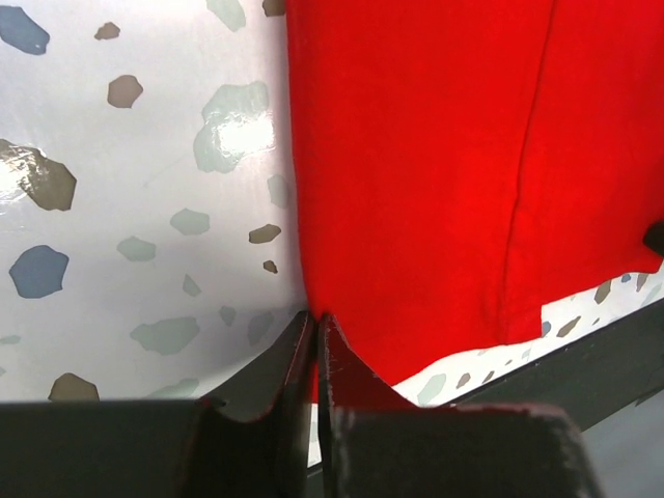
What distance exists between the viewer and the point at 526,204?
0.173 metres

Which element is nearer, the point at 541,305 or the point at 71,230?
the point at 71,230

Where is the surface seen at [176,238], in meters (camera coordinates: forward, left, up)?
(0.116, 0.047, 0.004)

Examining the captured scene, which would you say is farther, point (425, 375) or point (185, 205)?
point (425, 375)

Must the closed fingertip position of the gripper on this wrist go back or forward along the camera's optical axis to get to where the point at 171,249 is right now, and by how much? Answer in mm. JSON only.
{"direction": "back", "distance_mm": 31}

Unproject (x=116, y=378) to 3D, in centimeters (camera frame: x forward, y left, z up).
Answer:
(12.8, 7.1, -4.0)

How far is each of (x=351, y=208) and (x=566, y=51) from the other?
0.101 meters

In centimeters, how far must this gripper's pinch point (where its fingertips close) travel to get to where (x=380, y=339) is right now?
3.3

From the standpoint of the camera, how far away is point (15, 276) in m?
0.102

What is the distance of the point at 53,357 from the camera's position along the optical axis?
0.380 ft

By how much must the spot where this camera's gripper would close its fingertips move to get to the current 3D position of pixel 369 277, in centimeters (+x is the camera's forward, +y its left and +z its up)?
(0.2, -2.0, 1.5)

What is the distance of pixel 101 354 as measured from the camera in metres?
0.122

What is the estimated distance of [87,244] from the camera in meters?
0.106

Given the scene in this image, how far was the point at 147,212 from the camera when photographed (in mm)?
109

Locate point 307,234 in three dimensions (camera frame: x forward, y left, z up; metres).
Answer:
(0.131, 0.010, 0.006)

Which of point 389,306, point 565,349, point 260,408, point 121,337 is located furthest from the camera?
point 565,349

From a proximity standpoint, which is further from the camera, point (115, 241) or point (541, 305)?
point (541, 305)

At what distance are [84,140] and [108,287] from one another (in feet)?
0.136

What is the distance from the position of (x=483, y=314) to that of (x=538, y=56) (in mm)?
110

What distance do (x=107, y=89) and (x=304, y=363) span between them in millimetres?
79

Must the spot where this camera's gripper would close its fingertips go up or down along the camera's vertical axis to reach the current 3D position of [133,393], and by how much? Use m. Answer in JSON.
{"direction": "down", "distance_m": 0.023}

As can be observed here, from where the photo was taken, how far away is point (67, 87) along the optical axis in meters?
0.090

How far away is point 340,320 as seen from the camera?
0.152 metres

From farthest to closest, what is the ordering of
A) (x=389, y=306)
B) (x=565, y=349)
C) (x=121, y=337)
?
1. (x=565, y=349)
2. (x=389, y=306)
3. (x=121, y=337)

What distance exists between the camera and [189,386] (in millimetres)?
142

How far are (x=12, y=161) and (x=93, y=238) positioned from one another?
2.5 centimetres
